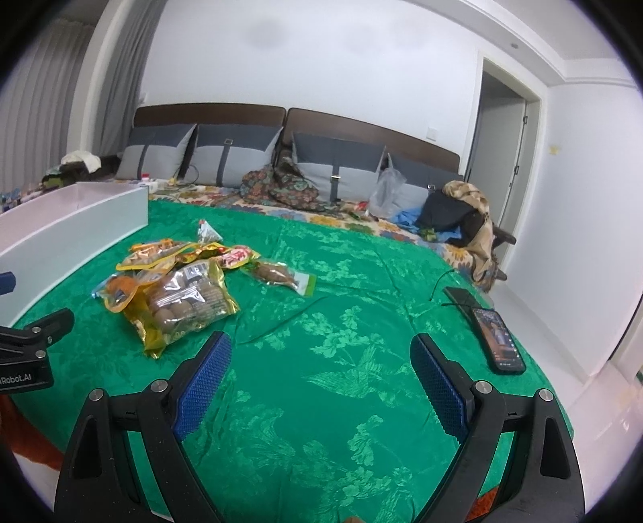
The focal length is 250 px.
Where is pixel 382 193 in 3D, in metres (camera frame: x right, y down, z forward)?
(0.365, -0.415, 1.354)

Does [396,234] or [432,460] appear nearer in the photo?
[432,460]

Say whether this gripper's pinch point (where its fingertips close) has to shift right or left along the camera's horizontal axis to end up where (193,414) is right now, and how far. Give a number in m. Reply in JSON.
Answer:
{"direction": "left", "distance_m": 0.044}

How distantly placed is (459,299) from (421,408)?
0.30m

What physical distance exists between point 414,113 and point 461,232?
36.18 inches

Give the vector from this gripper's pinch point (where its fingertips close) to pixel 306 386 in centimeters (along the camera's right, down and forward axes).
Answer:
(-1.3, 8.4, 10.1)

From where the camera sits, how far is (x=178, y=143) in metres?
1.30

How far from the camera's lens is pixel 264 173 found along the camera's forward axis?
51.68 inches

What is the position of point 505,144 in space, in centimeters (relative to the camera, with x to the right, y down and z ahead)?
(190.9, -124.6, 177.9)

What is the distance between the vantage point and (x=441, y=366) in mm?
81

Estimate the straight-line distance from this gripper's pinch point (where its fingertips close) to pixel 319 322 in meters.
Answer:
0.20

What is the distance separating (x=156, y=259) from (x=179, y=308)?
0.494 feet

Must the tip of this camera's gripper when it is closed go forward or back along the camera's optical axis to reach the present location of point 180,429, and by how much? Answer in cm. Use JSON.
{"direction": "back", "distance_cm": 7.5}

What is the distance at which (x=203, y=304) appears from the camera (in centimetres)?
24.3

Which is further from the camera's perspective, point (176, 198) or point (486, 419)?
point (176, 198)

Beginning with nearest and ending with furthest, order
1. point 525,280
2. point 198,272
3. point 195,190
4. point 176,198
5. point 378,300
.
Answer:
point 198,272 < point 378,300 < point 176,198 < point 195,190 < point 525,280

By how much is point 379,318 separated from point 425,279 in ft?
0.76

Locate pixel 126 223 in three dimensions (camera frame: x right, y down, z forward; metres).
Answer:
(-0.420, -0.093, 0.419)

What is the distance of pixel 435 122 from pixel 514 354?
173.4 centimetres

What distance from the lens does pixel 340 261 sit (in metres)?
0.53

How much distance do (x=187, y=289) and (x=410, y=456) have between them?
279 mm

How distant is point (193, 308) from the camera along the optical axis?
0.23 m

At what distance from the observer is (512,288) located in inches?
72.86

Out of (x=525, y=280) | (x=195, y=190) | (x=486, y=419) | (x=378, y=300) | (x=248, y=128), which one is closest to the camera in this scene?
(x=486, y=419)

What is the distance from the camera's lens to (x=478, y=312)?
1.276ft

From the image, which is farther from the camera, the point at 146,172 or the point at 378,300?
the point at 146,172

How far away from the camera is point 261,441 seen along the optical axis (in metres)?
0.17
